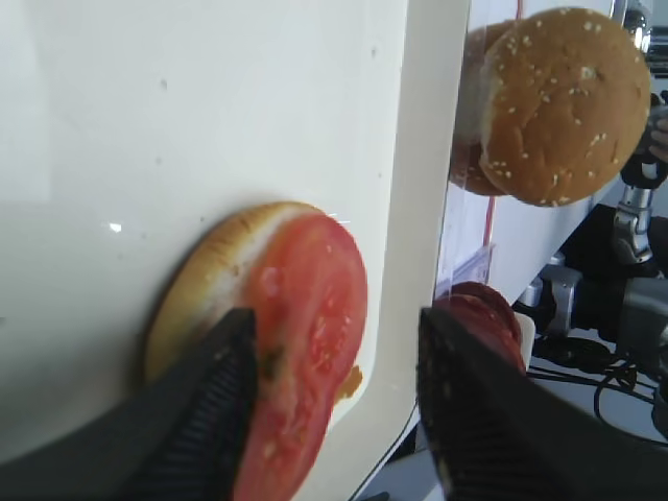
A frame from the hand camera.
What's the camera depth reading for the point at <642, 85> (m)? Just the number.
0.229
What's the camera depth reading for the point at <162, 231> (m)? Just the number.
0.129
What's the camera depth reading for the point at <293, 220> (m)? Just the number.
0.146
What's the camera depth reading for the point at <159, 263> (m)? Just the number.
0.130
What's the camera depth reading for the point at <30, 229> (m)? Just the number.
0.102
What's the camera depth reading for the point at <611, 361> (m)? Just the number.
0.866
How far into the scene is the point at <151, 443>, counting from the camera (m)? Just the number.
0.065
